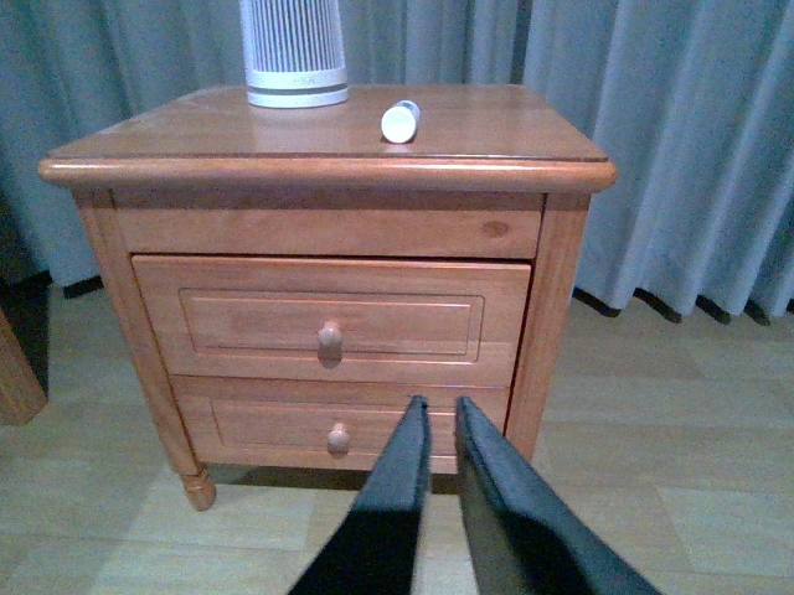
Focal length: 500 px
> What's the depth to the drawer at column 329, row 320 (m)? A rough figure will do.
About 0.48 m from the camera.
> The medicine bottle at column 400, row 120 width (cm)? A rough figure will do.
3 cm or so.
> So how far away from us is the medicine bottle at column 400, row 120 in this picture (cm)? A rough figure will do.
It's 41 cm away.
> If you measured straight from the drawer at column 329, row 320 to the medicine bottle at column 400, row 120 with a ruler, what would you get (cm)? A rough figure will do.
Around 20 cm, point to point.
